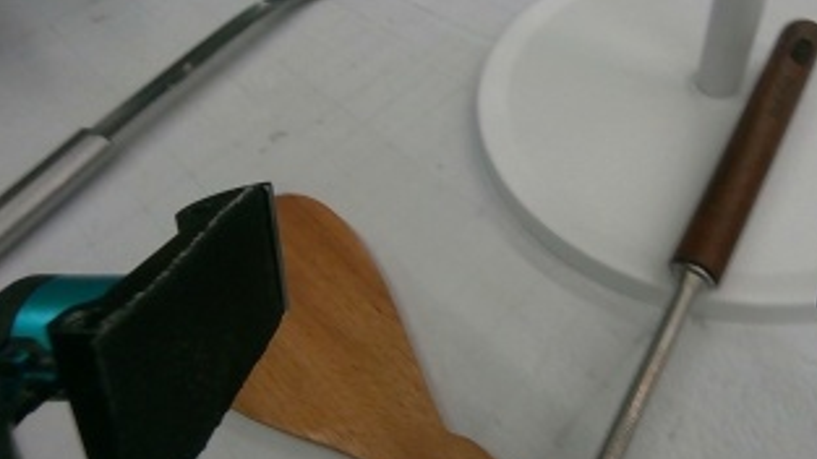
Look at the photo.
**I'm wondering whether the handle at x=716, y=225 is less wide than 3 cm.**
yes

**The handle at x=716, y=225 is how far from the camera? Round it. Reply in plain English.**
From the lens, the handle at x=716, y=225 is about 18 cm away.

